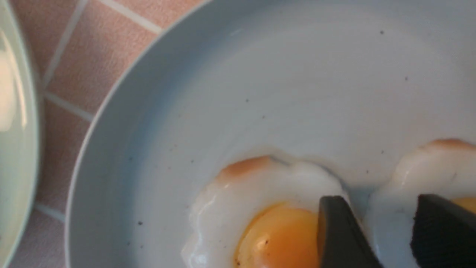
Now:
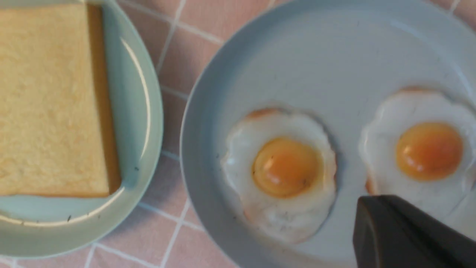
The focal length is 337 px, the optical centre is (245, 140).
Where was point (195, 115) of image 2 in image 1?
[104, 149]
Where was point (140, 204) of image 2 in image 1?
out of view
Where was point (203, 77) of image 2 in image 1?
[122, 87]
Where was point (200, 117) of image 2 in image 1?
[115, 152]
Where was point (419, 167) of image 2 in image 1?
hidden
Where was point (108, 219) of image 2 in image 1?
out of view
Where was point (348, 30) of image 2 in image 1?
[367, 41]
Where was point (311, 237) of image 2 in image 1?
out of view
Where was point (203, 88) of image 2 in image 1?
[122, 105]
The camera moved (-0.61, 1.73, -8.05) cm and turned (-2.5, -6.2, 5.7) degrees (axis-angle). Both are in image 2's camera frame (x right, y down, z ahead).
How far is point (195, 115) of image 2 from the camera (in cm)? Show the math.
Match in image 1: (104, 149)
Lens distortion: small
Corrected for the turn = (104, 149) rotated by (2.5, 6.2, -5.7) degrees = (146, 146)
Disparity in x = 146 - 195 = -49 px
Pixels from centre = 146 - 245 = -99 px
Depth = (focal length * move right - pixels from centre * move ahead) / disparity = (337 * (-0.61) - (-99) * (-8.05)) / (-49) = (-205.57 - 796.95) / (-49) = -1002.52 / (-49) = 20.5 cm
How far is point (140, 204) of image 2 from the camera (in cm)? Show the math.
Match in image 1: out of view, so can't triangulate
Depth by eye ≈ 22.6 cm
